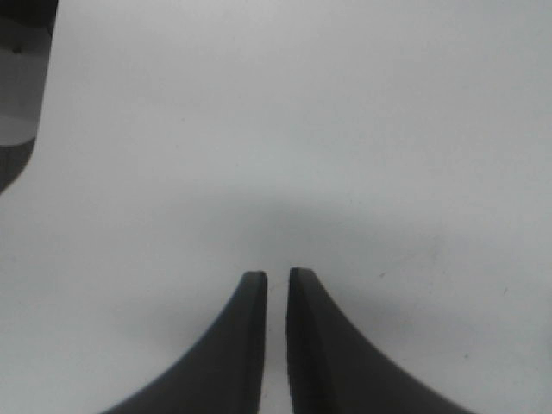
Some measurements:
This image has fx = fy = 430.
The depth at the spot at (490, 242) is 24.8 centimeters.
The spot at (87, 254) lies at roughly 23.9 centimeters from the camera.
The spot at (539, 134) lies at roughly 23.4 centimeters from the camera.
